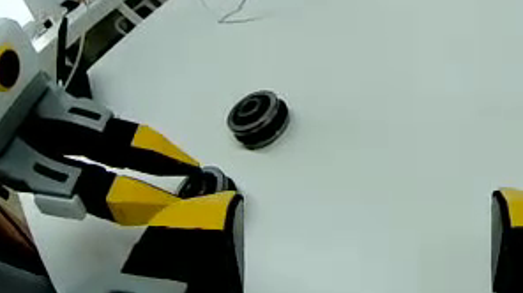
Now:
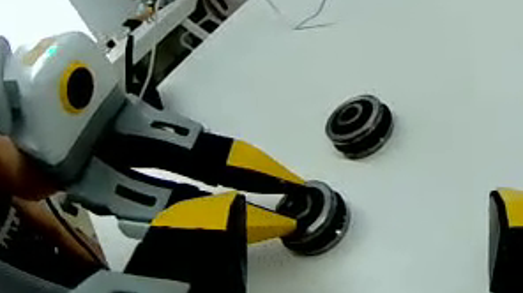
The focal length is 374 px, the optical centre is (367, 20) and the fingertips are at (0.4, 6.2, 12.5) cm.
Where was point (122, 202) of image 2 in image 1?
[38, 178]
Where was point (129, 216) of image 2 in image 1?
[44, 190]
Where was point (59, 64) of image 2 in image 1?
out of view
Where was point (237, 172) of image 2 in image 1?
[139, 153]
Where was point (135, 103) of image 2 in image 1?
[56, 90]
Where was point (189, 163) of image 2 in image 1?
[100, 145]
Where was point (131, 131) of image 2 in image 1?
[51, 115]
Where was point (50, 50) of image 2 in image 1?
out of view
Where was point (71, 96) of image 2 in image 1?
[0, 75]
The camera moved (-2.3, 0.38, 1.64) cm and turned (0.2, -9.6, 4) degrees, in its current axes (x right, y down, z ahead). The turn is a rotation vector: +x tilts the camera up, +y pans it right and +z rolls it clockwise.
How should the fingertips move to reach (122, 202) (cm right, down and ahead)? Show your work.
Match in image 1: (38, 178)
Lens distortion: too large to triangulate
Depth by eye: about 14.7 cm
Right of the camera: about -12.8 cm
Down from the camera: about 9.5 cm
From the fingertips = (right, down, depth) - fingertips = (-12.8, 9.5, 14.7) - (0.4, 6.2, 12.5) = (-13.2, 3.3, 2.2) cm
Is that point where the fingertips would close? no
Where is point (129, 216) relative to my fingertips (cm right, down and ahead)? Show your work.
Match in image 1: (44, 190)
Lens distortion: too large to triangulate
Depth by eye: about 14.2 cm
Right of the camera: about -12.1 cm
Down from the camera: about 10.0 cm
From the fingertips = (right, down, depth) - fingertips = (-12.1, 10.0, 14.2) - (0.4, 6.2, 12.5) = (-12.5, 3.8, 1.7) cm
Is that point where the fingertips would close? no
